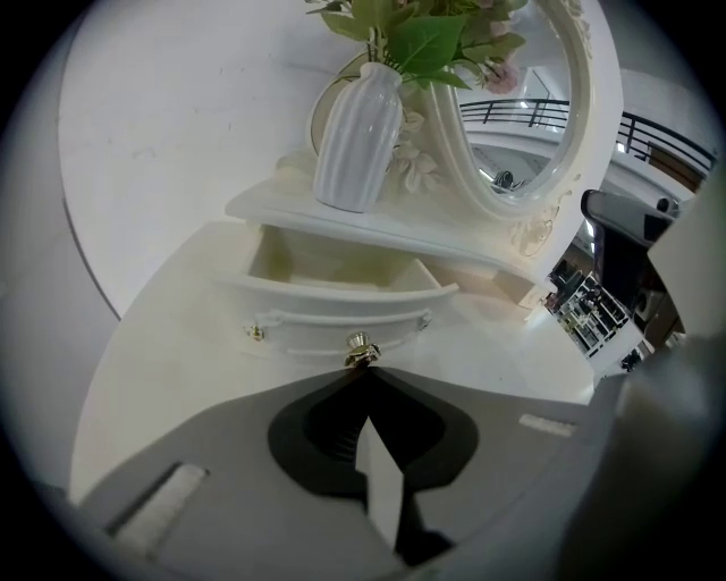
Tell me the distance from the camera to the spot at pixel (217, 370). Roughly 96 mm
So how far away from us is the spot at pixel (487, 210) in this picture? Roughly 268 mm
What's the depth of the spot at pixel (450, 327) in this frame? Roughly 214 mm
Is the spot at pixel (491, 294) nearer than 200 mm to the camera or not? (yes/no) No
